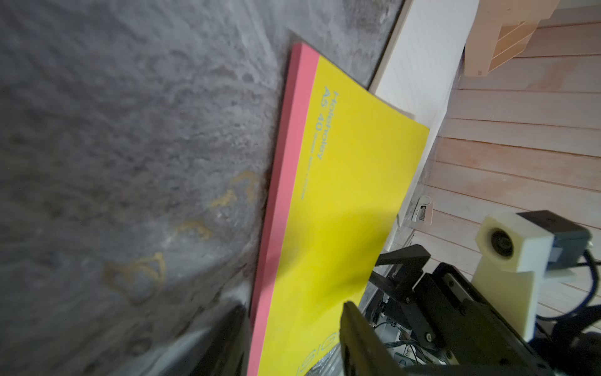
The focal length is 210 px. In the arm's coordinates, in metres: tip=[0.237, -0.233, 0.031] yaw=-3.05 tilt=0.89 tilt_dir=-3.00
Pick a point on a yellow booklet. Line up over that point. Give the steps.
Yellow booklet: at (349, 148)
Spot straight below the gripper: (271, 293)
Error right in the picture ~ 0.055 m
Error up in the picture ~ 0.059 m
Picture right, in the arm's axes = (cos(yaw), sin(yaw)) = (cos(-3.05), sin(-3.05)) = (-0.996, -0.091)
Picture up, in the arm's axes = (-sin(yaw), cos(yaw)) = (0.091, -0.996)
Move = error right * picture right + error up * picture up = 0.055 * (-0.996, -0.091) + 0.059 * (0.091, -0.996) = (-0.049, -0.064) m
New position = tip + move = (0.237, -0.233) + (-0.049, -0.064) = (0.188, -0.297) m
Distance to move = sqrt((-0.049)**2 + (-0.064)**2) = 0.081 m
Lined up to begin with (within 0.02 m)? 0.081 >= 0.02, so no
